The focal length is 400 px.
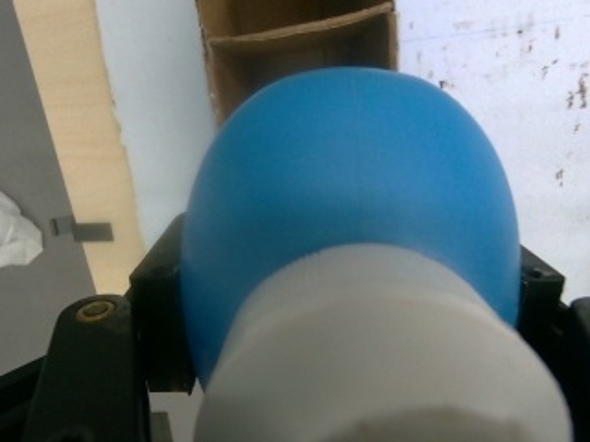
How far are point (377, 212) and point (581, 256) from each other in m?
0.435

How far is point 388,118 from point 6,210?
1.305 meters

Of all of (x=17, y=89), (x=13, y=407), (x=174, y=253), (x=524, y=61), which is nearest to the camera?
(x=13, y=407)

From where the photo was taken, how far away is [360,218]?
7.4 cm

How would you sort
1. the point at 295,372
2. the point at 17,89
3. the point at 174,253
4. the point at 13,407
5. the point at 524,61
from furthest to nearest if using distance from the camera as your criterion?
the point at 17,89
the point at 524,61
the point at 174,253
the point at 13,407
the point at 295,372

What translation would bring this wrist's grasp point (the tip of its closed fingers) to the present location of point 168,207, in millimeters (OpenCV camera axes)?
(-137, -22, 293)

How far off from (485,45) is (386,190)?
0.349 meters

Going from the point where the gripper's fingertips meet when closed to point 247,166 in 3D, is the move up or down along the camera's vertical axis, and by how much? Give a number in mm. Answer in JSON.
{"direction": "up", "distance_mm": 19}

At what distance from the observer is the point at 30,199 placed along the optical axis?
1.110m

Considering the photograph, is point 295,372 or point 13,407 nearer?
point 295,372

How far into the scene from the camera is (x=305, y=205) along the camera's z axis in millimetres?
76

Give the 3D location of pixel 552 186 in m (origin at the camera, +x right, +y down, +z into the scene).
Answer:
(0.248, -0.033, 0.388)

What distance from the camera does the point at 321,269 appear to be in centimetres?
6.7

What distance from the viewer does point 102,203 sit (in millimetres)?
417

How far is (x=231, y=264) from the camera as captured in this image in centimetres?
7.9

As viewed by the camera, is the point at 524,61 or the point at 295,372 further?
the point at 524,61

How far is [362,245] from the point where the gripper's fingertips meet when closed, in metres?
0.042

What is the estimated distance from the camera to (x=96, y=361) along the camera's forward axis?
0.225 feet

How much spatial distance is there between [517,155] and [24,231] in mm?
1226

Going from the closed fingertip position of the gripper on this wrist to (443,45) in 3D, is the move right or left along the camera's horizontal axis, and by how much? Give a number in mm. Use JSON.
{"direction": "right", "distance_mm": 123}

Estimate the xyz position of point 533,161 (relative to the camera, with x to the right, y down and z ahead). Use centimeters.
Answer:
(22.6, -5.7, 38.1)

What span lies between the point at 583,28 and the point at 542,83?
0.052 m

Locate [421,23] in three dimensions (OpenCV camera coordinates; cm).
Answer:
(11.0, -17.2, 34.8)

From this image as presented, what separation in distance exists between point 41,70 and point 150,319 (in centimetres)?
39.6

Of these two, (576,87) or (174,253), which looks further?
(576,87)

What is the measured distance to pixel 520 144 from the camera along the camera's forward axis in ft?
1.236

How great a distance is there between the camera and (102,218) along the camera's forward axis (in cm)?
42.2
